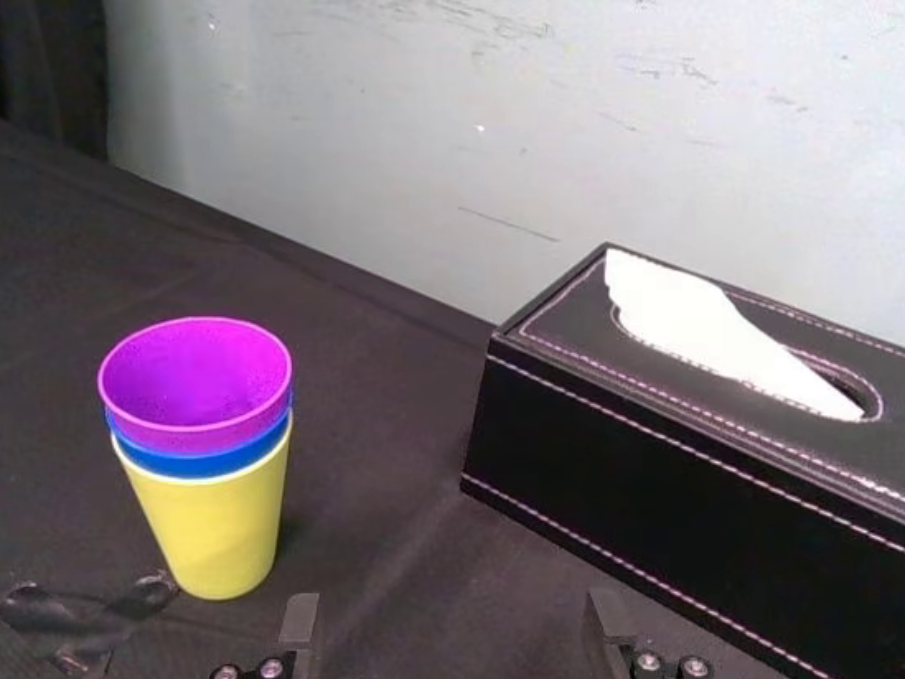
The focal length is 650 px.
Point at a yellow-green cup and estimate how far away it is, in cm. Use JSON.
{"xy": [213, 526], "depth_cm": 23.1}
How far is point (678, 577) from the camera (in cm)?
27.4
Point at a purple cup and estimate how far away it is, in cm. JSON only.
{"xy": [198, 383], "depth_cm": 25.0}
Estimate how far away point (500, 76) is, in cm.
62.1
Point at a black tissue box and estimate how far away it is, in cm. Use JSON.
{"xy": [773, 519], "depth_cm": 23.4}
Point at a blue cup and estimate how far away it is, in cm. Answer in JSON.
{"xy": [172, 465], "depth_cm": 20.8}
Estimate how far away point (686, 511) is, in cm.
25.5
